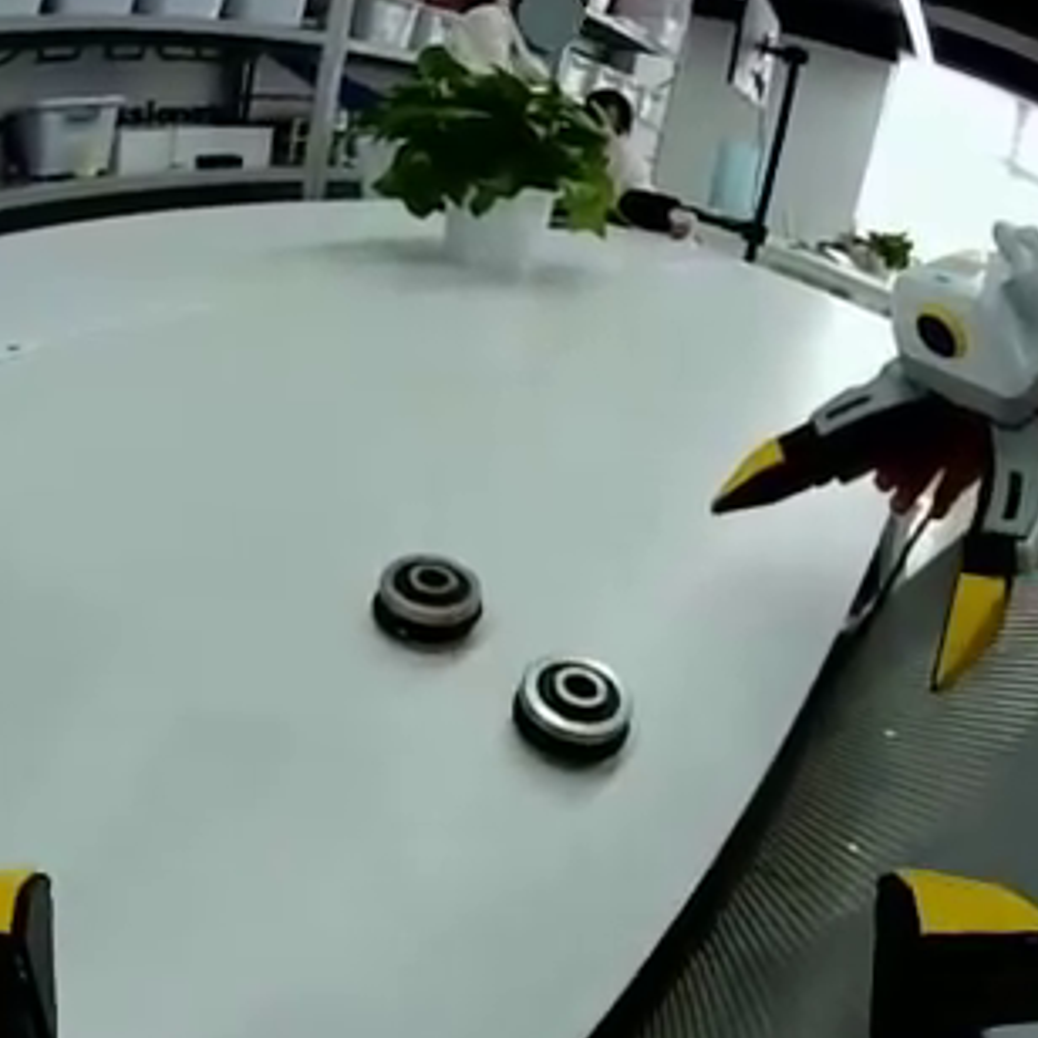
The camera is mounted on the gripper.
Set the gripper width for the small metal wheel located at column 567, row 706: how wide is it? Use mm. A rough figure will do. 42
What's the spatial distance between the small metal wheel located at column 567, row 706 and the potted plant located at column 493, row 149? Use mm. A rough figure will do. 791
In terms of depth, which comes first from the camera: the potted plant located at column 493, row 149 or the small metal wheel located at column 567, row 706? small metal wheel
